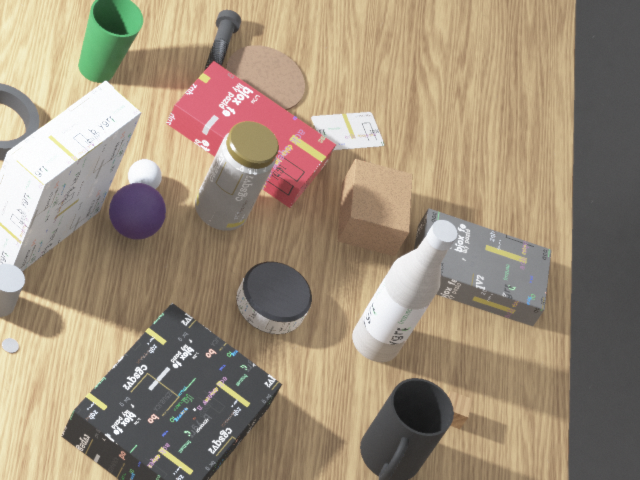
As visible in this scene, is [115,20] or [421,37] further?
[421,37]

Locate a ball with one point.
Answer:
(137, 211)

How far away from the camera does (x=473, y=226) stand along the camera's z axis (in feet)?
9.783

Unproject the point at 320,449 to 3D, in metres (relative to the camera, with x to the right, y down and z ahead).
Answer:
(0.001, 0.240, 2.765)

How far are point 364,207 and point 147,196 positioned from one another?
27.9 centimetres

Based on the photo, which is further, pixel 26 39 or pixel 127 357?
pixel 26 39

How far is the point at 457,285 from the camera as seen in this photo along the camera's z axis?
2.931 m

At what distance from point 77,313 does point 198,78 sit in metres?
0.375

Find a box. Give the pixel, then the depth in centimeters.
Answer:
(242, 103), 297.6 centimeters

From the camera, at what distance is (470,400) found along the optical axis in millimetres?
2839

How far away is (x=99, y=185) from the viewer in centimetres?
278.1

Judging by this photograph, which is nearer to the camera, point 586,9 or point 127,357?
point 127,357

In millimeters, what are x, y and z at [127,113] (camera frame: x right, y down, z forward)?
(-215, -141, 2703)

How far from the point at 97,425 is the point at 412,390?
1.218 feet

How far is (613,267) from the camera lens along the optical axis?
4094 mm

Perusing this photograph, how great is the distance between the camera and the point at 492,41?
3.235 metres

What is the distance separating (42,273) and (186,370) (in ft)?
0.715

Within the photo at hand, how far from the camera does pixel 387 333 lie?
2.817 metres

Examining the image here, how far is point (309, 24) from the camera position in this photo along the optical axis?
10.318 ft
